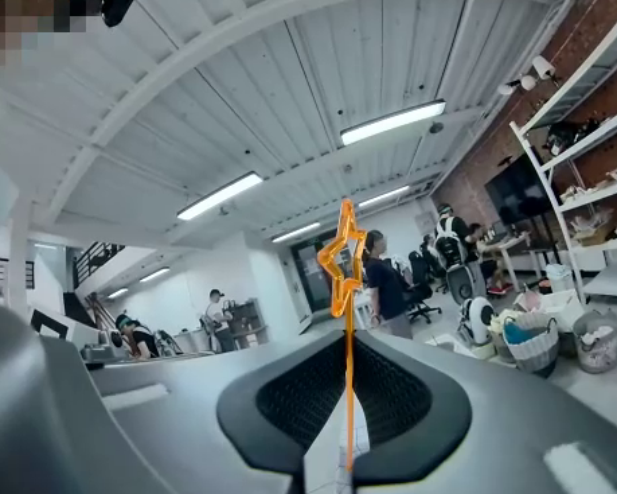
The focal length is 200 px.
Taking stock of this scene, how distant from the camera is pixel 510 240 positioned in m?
2.067

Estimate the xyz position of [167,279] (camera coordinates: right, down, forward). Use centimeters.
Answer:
(-385.0, 89.1, 518.7)

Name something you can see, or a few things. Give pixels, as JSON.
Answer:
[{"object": "stick", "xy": [350, 407]}, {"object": "star", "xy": [344, 257]}]

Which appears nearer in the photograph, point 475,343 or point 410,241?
point 475,343

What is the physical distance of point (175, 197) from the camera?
8.849 feet

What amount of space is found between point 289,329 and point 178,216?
141.68 inches

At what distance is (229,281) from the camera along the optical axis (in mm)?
4598

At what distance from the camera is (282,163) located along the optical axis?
2.707 meters

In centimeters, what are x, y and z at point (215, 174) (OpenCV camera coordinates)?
(-123.5, -92.0, 253.6)

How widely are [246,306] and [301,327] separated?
1.782 meters

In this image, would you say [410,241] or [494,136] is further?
[410,241]

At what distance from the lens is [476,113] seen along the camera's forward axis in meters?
2.045

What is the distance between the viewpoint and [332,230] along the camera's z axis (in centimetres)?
545.2

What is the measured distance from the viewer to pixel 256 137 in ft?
6.943

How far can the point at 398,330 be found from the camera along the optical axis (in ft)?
5.371

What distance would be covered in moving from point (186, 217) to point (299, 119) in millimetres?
1815

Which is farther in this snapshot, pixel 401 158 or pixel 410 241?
pixel 410 241

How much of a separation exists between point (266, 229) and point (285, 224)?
515 mm
